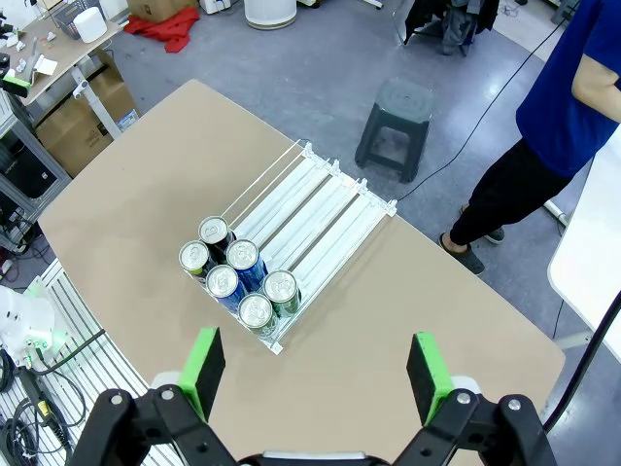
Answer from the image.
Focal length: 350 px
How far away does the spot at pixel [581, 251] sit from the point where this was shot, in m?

~0.689 m.

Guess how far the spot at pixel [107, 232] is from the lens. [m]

~0.715 m.

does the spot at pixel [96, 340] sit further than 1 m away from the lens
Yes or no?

No.

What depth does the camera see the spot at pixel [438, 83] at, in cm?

~208.0 cm.

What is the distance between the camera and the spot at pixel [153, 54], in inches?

~88.9 in.

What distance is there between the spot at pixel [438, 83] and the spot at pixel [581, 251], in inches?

~68.6 in.

